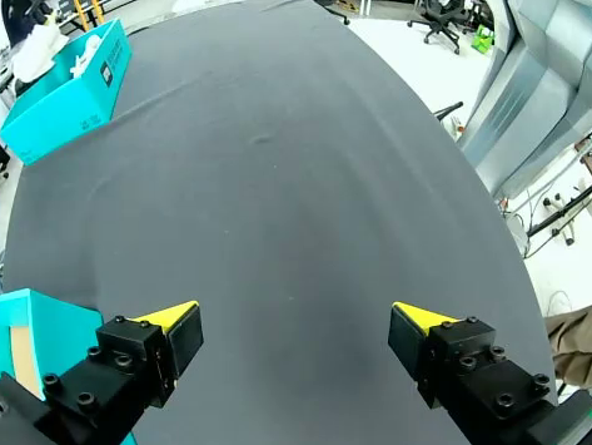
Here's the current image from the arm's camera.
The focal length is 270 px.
For the surface at <205, 315> versus the surface at <302, 74>, the deeper object is the surface at <302, 74>.
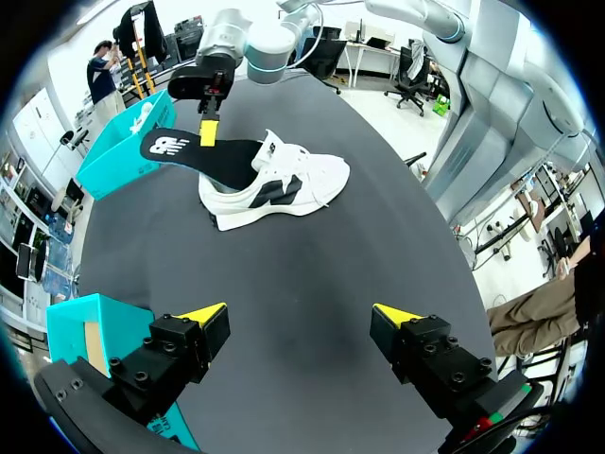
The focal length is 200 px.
For the surface at <406, 199> versus the surface at <141, 267>, the deeper object is the surface at <406, 199>.
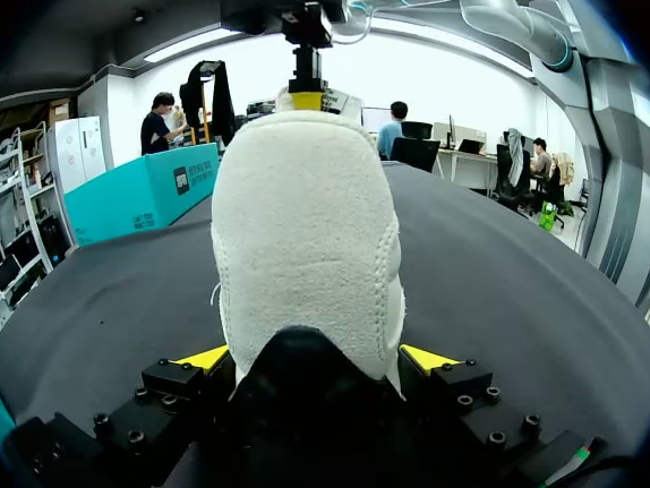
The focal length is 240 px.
For the surface at <453, 208> versus the surface at <249, 358>, the deeper object is the surface at <453, 208>.
